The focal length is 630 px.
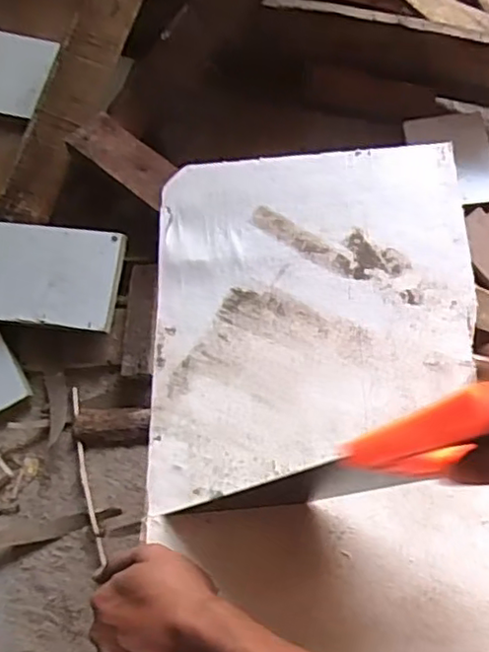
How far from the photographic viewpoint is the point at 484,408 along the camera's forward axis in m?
0.281

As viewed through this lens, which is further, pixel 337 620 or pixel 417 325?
pixel 417 325

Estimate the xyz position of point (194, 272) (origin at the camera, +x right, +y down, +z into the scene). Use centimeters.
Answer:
(-4.1, -4.4, 56.1)

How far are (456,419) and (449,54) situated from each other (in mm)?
611

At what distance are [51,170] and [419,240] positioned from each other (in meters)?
0.505

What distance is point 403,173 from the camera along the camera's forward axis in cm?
55.9

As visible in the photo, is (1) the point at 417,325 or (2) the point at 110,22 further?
(2) the point at 110,22

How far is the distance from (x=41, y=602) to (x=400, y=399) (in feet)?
1.524

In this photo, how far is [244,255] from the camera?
55.6 centimetres

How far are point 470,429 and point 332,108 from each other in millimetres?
690

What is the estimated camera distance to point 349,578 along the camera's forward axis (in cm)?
42.9

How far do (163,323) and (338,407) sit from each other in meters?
0.167

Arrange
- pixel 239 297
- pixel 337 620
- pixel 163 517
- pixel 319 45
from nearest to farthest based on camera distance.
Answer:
1. pixel 337 620
2. pixel 163 517
3. pixel 239 297
4. pixel 319 45

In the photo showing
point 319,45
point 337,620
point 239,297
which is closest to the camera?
point 337,620

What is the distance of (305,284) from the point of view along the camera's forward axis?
1.754 feet

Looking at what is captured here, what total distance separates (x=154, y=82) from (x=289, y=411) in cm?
54.7

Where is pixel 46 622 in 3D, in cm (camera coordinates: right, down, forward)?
(-20.9, 31.8, 67.3)

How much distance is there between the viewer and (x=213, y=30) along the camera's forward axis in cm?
81.7

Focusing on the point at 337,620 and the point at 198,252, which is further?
the point at 198,252

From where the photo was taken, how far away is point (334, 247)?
54.2 cm

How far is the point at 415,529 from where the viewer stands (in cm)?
43.3

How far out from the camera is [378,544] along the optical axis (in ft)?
1.424

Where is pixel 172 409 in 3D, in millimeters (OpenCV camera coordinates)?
(-57, 69, 514)
